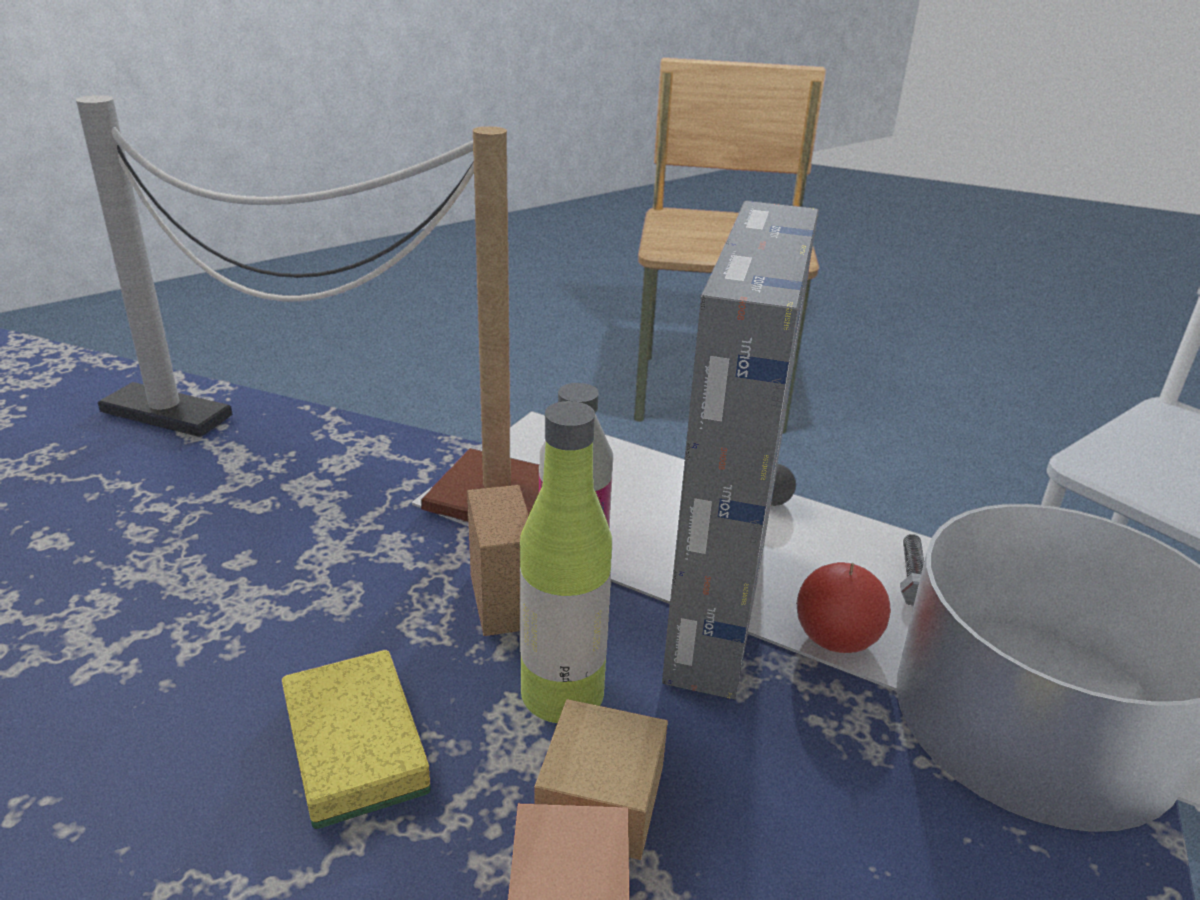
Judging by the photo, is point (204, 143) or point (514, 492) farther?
point (204, 143)

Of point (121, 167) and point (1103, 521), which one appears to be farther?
point (121, 167)

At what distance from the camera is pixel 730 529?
0.607 metres

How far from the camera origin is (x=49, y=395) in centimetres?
102.5

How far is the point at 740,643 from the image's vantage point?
652mm

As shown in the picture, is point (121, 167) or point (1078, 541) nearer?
point (1078, 541)

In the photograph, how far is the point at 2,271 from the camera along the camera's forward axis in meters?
2.919

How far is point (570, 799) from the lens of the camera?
0.555 metres

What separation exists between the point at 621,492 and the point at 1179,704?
19.31 inches

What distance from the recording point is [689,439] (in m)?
0.581

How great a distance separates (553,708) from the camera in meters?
0.652

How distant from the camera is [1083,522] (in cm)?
69.8

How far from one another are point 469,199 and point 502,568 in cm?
340.8

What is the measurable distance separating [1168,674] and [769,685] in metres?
0.283

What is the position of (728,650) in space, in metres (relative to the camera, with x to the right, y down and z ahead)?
(0.090, 0.140, 0.658)

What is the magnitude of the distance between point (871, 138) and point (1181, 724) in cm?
540.6

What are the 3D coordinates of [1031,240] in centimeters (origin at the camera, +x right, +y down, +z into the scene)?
(182.2, -88.5, 398.6)
